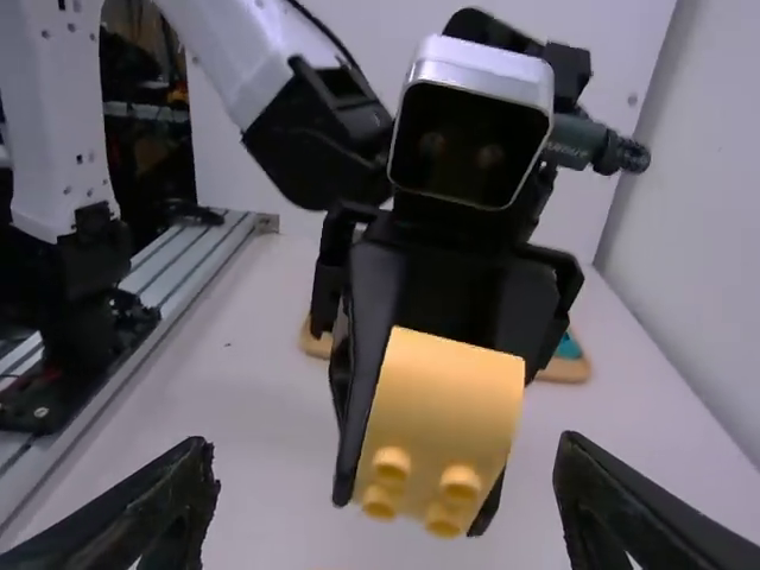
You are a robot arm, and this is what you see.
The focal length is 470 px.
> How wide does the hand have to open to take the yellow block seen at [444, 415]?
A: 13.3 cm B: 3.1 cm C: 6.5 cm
B
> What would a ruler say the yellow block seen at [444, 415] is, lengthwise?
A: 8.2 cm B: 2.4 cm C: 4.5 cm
C
